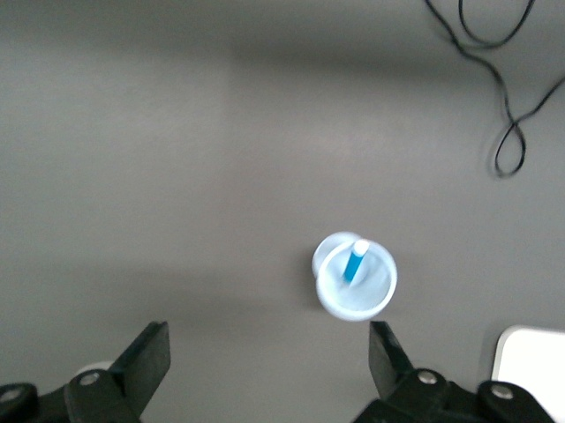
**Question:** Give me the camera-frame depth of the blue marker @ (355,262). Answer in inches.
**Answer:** 15.9 in

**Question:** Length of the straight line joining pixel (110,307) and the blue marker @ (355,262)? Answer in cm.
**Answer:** 36.0 cm

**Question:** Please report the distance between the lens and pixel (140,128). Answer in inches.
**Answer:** 18.7 in

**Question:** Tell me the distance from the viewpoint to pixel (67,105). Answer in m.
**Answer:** 0.474 m

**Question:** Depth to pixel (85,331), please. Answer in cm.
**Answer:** 50.0 cm

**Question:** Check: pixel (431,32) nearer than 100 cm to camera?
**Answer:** yes

